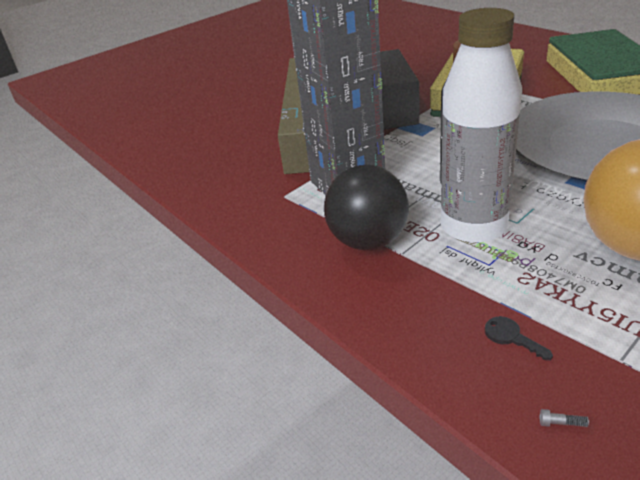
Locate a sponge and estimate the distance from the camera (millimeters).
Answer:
[597,61], 557 millimeters

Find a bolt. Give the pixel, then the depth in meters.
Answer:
(562, 419), 0.282 meters

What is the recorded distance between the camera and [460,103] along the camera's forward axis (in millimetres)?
350

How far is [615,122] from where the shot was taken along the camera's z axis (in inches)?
19.87

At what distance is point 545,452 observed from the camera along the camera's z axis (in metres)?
0.276

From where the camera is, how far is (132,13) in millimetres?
3730

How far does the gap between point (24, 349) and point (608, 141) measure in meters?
1.365

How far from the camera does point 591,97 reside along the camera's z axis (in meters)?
0.526

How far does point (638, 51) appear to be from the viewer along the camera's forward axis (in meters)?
0.566

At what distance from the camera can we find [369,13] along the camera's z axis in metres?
0.378

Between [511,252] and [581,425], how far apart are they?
134mm

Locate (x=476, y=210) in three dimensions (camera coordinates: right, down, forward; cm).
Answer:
(10.1, -1.9, 38.7)

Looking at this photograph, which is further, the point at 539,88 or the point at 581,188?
the point at 539,88

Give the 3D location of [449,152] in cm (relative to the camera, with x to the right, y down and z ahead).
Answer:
(8.1, -5.5, 37.6)

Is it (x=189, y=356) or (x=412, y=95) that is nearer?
(x=412, y=95)

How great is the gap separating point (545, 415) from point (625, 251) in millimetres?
128

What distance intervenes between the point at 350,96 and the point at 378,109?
0.027 meters

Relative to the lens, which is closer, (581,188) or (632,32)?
(581,188)

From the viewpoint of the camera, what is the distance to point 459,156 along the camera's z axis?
1.214 ft
